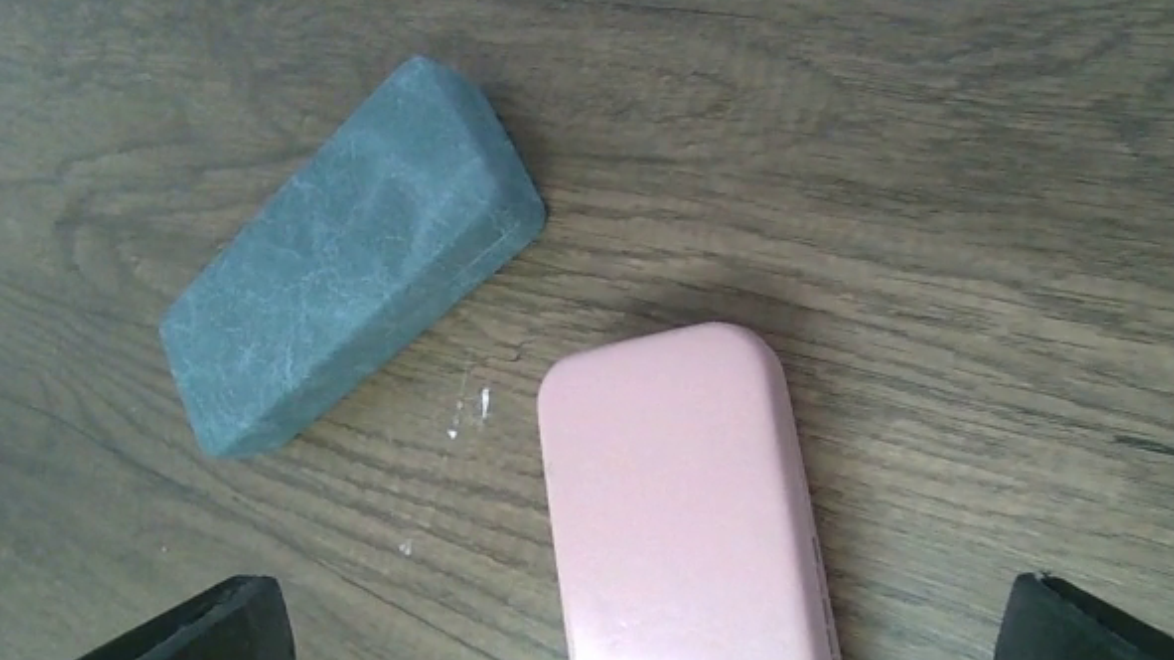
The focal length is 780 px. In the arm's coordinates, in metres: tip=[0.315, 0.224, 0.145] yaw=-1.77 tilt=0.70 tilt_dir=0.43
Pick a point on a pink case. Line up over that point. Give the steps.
Pink case: pixel (700, 623)
Going straight down, the gripper lands at: (857, 518)
Error right in the picture ≈ -0.034 m
Error up in the picture ≈ -0.025 m
Picture right, in the arm's axes = (cos(yaw), sin(yaw)) = (cos(-1.77), sin(-1.77)) = (-0.198, -0.980)
Picture up, in the arm's axes = (-sin(yaw), cos(yaw)) = (0.980, -0.198)
Move = error right × picture right + error up × picture up = -0.034 × (-0.198, -0.980) + (-0.025) × (0.980, -0.198) = (-0.018, 0.038) m
Goal = tip + move = (0.315, 0.224) + (-0.018, 0.038) = (0.297, 0.262) m
Length of the move = √((-0.018)² + 0.038²) = 0.042 m
Lined up to begin with (within 0.02 m)? 0.042 ≥ 0.02, so no
